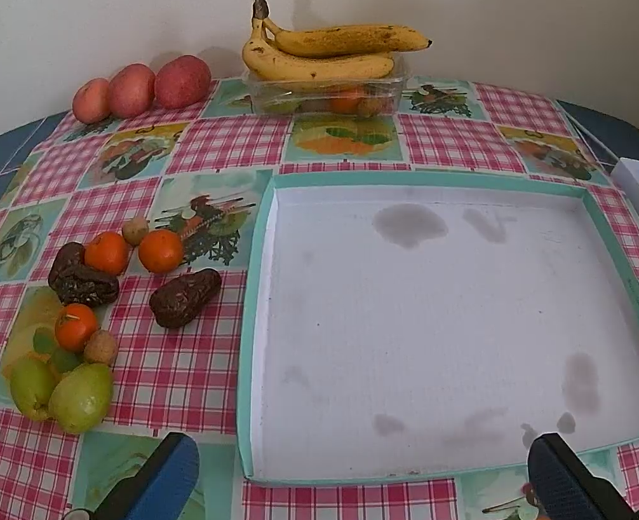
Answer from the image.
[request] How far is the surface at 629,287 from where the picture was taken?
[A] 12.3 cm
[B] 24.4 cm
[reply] B
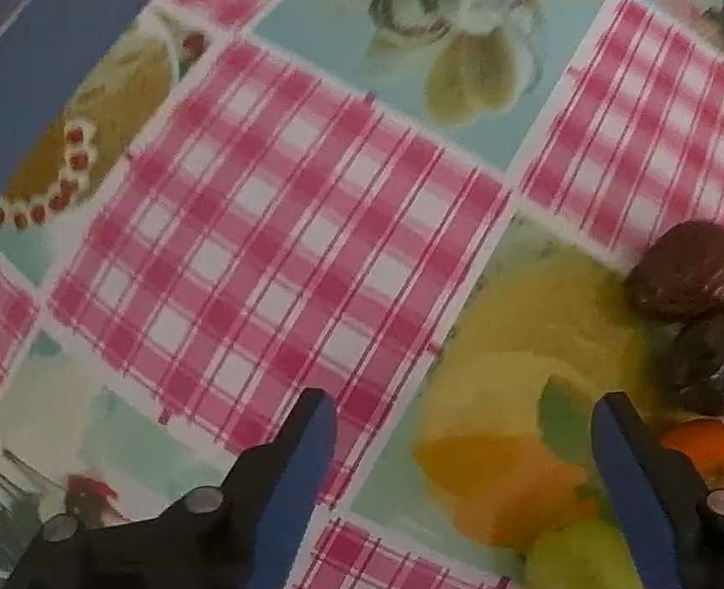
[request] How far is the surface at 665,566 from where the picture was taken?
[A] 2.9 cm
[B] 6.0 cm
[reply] B
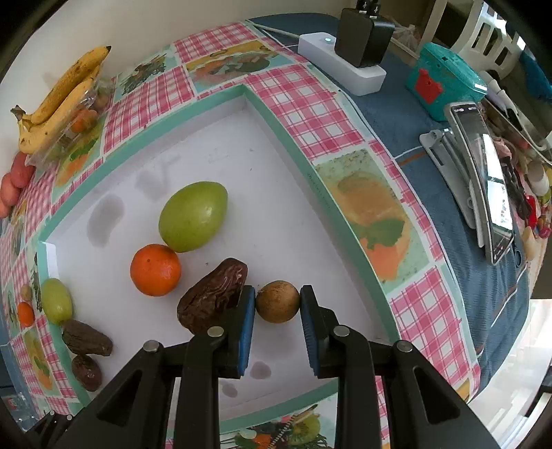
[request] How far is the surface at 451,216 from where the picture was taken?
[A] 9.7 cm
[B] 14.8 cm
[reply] B
